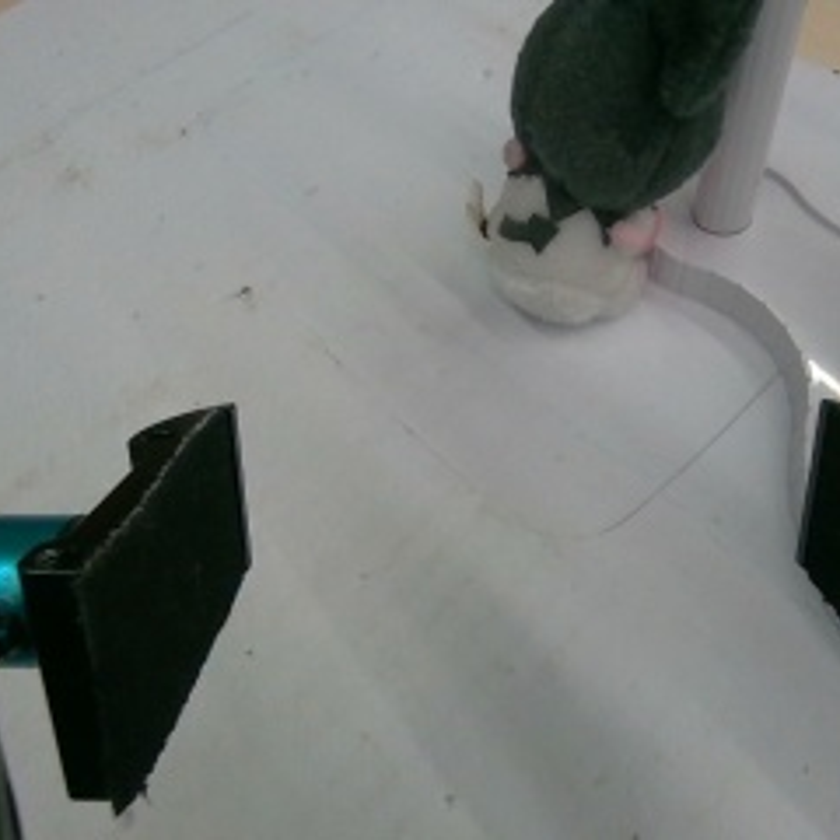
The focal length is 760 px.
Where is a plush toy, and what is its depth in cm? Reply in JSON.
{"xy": [628, 61], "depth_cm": 18.9}
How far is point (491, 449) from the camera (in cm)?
24.1
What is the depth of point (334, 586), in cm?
22.3
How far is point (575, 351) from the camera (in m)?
0.258
